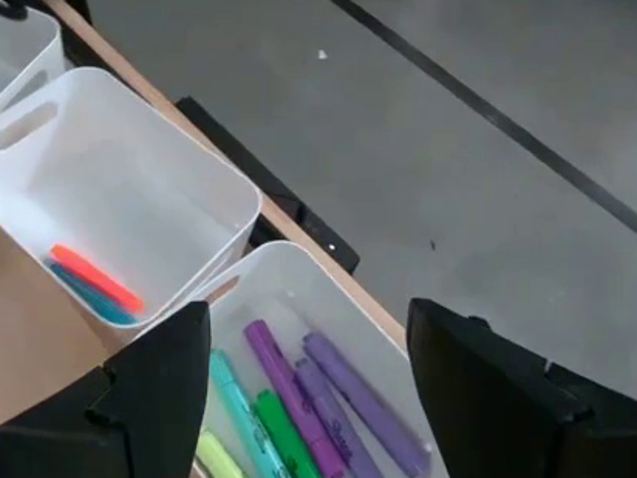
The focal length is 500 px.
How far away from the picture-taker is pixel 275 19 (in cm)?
181.2

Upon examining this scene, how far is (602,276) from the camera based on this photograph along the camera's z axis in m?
1.506

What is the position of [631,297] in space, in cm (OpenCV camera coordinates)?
(86.5, 16.3, 148.8)

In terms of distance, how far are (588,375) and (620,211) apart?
57.8cm

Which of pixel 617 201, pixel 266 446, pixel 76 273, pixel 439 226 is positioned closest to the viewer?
pixel 266 446

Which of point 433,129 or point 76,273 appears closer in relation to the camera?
point 76,273

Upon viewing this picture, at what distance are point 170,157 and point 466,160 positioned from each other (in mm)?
1388

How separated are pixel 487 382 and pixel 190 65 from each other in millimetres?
1726

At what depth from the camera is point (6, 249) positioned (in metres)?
0.373

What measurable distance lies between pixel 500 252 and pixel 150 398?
4.966 ft

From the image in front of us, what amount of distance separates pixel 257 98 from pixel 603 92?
49.56 inches

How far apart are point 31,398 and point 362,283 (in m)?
1.075

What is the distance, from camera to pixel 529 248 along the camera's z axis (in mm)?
1510

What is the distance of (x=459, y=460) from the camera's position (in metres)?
0.087

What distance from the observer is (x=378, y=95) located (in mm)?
1714

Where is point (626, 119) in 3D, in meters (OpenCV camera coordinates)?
(1.069, -0.417, 1.859)

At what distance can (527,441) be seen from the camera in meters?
0.069

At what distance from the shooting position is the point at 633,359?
1.392m

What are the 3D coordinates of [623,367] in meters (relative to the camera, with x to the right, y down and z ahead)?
(0.781, 0.331, 1.377)

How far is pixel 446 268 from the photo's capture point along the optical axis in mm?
1428

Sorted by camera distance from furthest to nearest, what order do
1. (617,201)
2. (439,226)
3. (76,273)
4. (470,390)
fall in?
(617,201) > (439,226) > (76,273) > (470,390)

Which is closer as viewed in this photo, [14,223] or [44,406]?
[44,406]

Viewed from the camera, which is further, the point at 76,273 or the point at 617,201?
the point at 617,201
